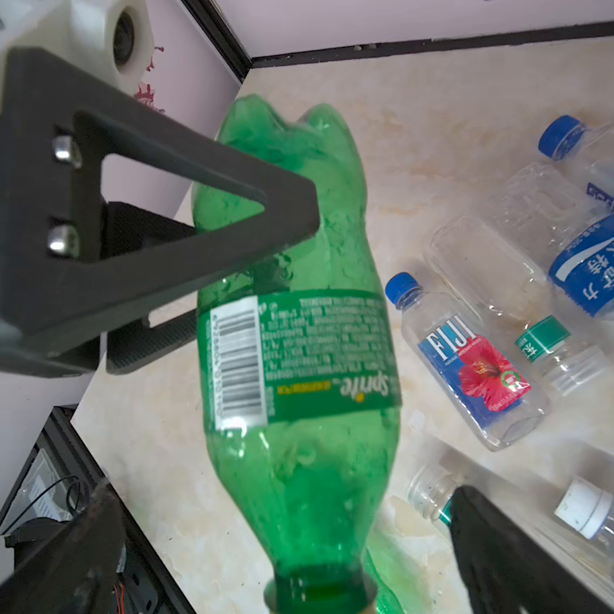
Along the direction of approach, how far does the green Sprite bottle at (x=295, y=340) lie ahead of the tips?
1.8 centimetres

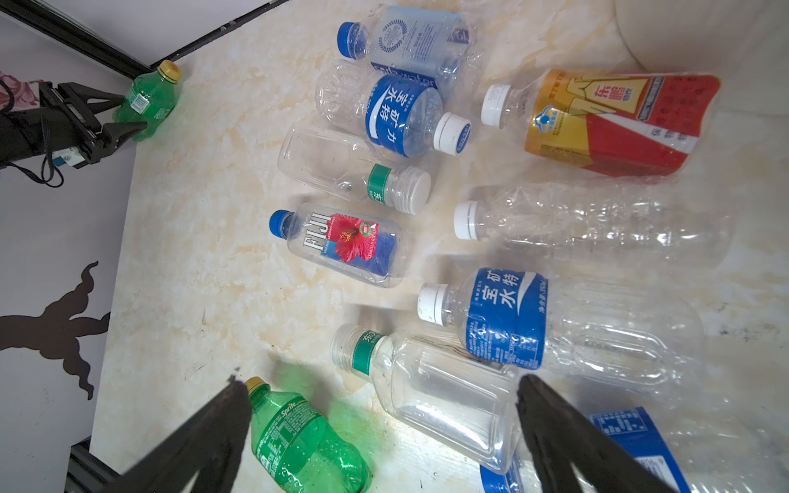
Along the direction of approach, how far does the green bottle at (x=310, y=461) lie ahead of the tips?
7.2 centimetres

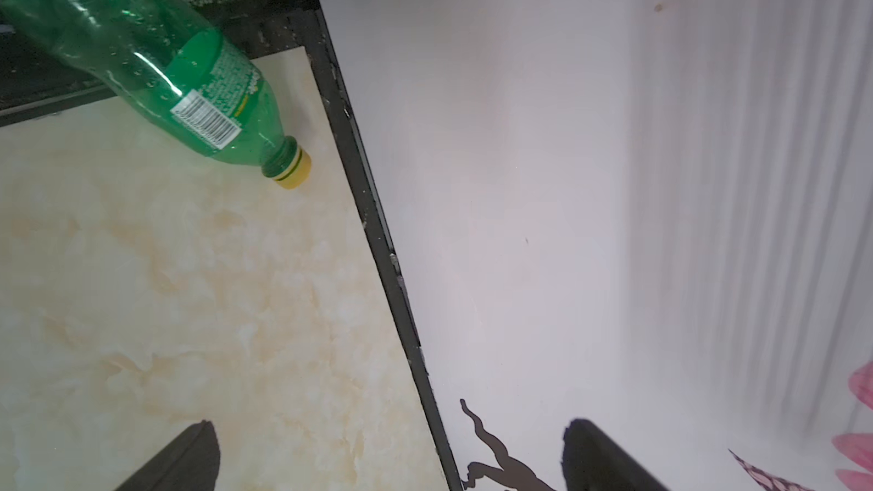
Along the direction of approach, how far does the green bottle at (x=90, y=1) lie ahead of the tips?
13.4 centimetres

